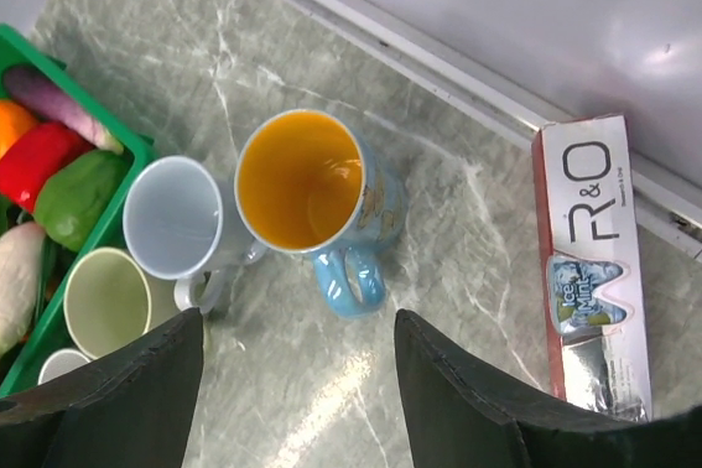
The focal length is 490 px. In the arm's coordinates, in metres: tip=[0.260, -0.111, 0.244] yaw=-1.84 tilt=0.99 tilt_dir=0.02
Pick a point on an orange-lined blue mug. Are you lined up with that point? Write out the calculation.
Orange-lined blue mug: at (312, 191)
Spot straight below the gripper: (435, 302)
Gap right in the picture ~ -0.093 m
Gap up in the picture ~ 0.088 m
Picture right, in the arm's axes = (cos(yaw), sin(yaw)) = (cos(-1.84), sin(-1.84)) = (-0.266, -0.964)
Picture up, in the arm's axes = (-sin(yaw), cos(yaw)) = (0.964, -0.266)
Move = gap right * picture right + gap up * picture up = -0.093 * (-0.266, -0.964) + 0.088 * (0.964, -0.266) = (0.110, 0.066) m
Target = tip + move = (0.260, -0.111) + (0.110, 0.066) = (0.370, -0.045) m
Distance to move = sqrt(0.110**2 + 0.066**2) = 0.128 m
Lined up (within 0.02 m)? 0.128 >= 0.02, so no
